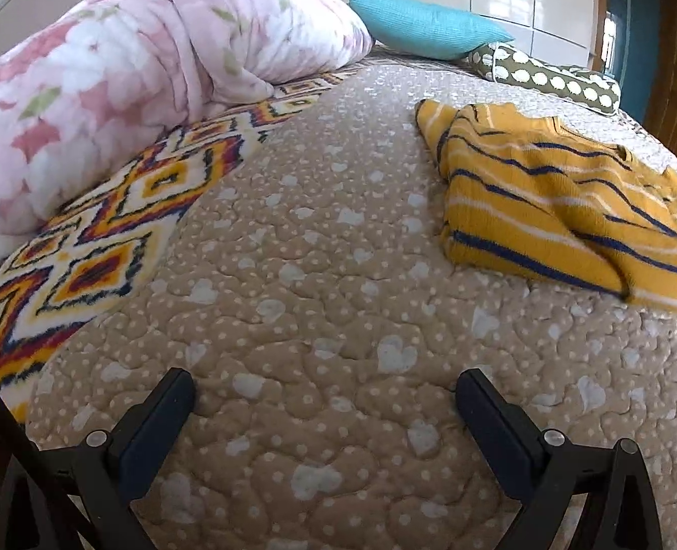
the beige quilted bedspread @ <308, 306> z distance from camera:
0.137 m.
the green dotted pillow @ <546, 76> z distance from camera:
0.498 m.
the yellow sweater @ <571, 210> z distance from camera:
0.143 m.
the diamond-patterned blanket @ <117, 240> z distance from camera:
0.193 m.
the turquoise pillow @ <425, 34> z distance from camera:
0.566 m.
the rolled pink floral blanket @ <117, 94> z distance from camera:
0.233 m.
